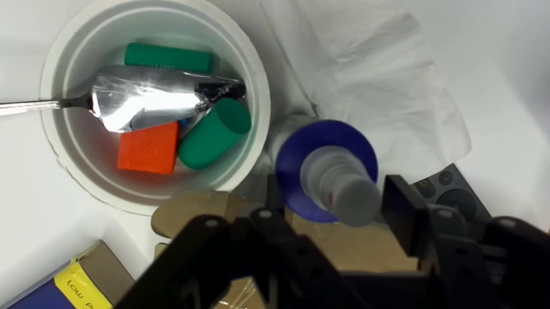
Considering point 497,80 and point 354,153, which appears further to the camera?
point 497,80

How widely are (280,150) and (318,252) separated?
0.078 m

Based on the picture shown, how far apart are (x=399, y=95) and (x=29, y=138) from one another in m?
0.316

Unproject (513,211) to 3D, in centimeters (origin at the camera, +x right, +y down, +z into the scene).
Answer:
(22.3, 5.4, 32.6)

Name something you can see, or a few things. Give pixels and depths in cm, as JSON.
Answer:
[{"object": "black remote", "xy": [455, 192], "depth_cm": 31.3}, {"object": "nozzle", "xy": [354, 197], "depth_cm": 11.7}]

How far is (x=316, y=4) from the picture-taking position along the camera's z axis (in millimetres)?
285

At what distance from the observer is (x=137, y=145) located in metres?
0.256

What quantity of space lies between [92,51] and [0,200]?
166mm

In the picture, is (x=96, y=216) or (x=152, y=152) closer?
(x=152, y=152)

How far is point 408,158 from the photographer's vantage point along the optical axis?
0.997 feet

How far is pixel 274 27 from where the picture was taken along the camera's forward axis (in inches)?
11.31

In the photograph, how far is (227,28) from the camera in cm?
23.0

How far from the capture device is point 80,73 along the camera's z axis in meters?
0.244

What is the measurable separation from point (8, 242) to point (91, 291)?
104 millimetres

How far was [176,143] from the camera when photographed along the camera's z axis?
26.5 centimetres

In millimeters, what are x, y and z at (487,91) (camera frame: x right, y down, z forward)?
(187, -56, 307)

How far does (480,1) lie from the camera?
0.295 meters

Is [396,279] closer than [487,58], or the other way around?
[396,279]
